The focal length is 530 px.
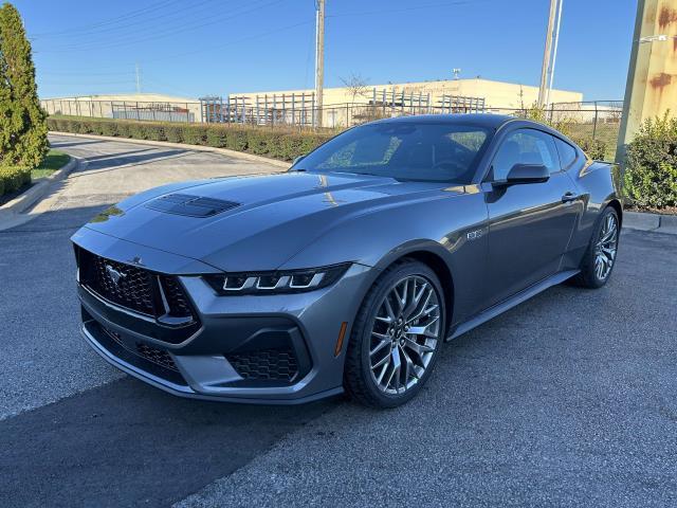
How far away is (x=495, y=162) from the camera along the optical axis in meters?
3.57

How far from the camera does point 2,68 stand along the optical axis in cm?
1310

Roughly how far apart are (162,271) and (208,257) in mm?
211

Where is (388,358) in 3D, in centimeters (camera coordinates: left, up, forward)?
(-26, -54, 275)

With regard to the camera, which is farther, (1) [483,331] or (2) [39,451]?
(1) [483,331]

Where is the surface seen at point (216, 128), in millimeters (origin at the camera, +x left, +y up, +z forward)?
(6360, 6525, 27688)

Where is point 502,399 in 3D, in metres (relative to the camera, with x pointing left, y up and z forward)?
(-0.92, -0.82, 2.99)

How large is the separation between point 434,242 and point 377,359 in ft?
2.27

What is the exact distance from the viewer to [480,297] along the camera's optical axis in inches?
132

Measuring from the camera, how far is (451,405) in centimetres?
291

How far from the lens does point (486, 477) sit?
2318 millimetres

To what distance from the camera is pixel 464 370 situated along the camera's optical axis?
3330mm

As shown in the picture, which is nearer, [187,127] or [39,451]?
[39,451]

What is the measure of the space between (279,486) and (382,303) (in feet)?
3.12

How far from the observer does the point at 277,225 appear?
2.48 m

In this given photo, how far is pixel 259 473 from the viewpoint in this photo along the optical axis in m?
2.33

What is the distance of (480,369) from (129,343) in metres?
2.08

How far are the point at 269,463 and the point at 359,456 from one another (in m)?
0.41

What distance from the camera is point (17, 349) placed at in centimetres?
360

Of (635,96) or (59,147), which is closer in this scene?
(635,96)

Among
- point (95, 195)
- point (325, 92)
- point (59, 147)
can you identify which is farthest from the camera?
point (325, 92)

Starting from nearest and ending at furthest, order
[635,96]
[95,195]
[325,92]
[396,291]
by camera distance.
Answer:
[396,291], [635,96], [95,195], [325,92]

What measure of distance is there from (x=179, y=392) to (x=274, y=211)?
0.97 meters
